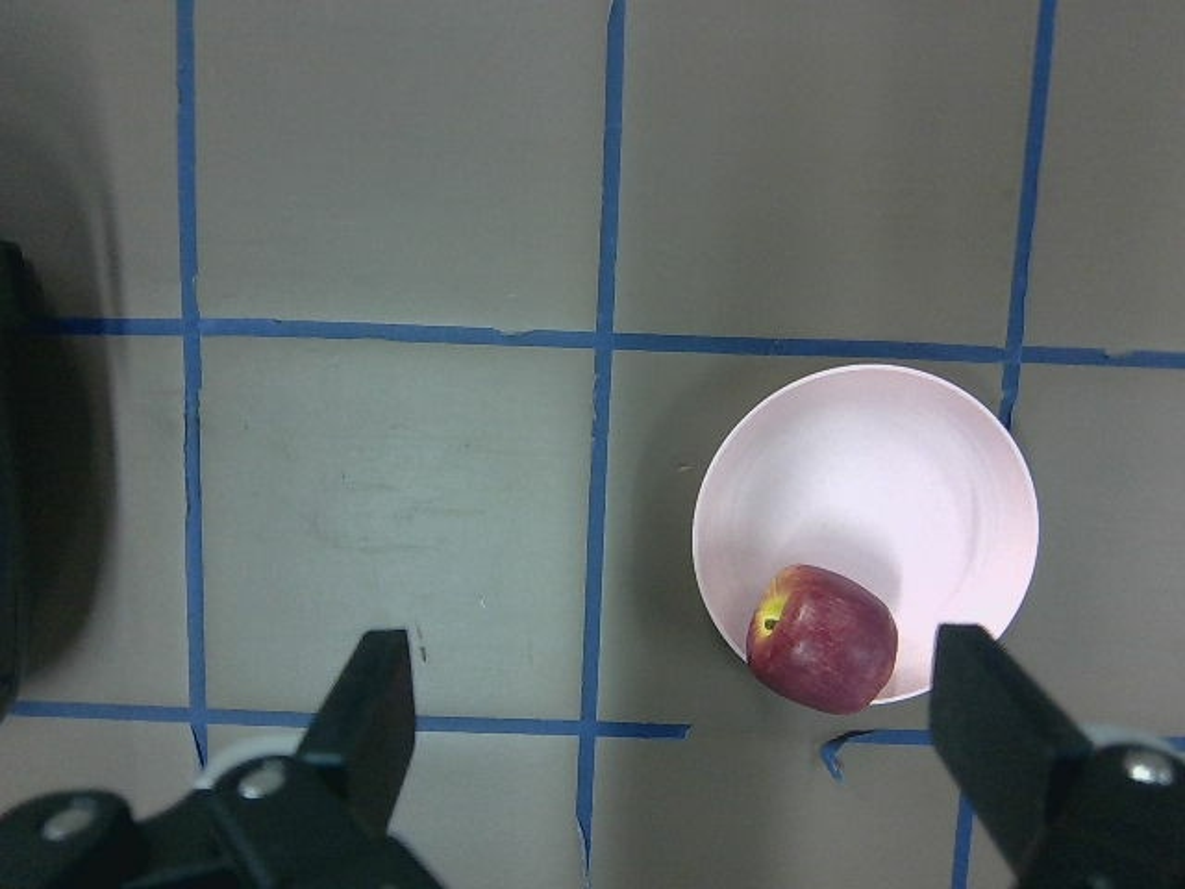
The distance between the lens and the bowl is 0.51 meters.
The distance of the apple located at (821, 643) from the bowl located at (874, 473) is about 0.11 meters.
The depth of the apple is 0.45 meters.
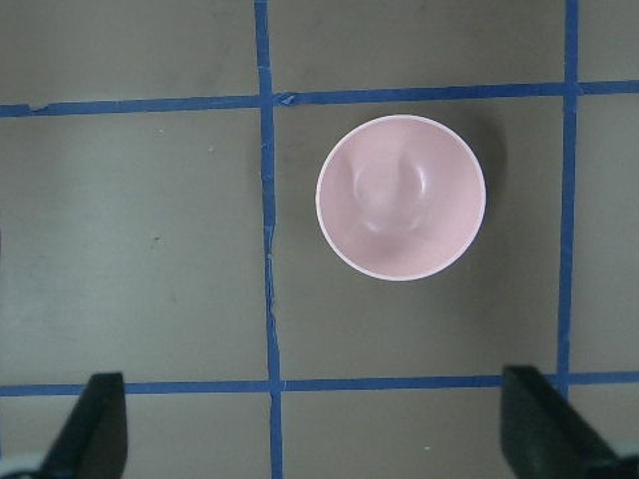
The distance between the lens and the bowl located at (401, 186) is 0.48 meters.
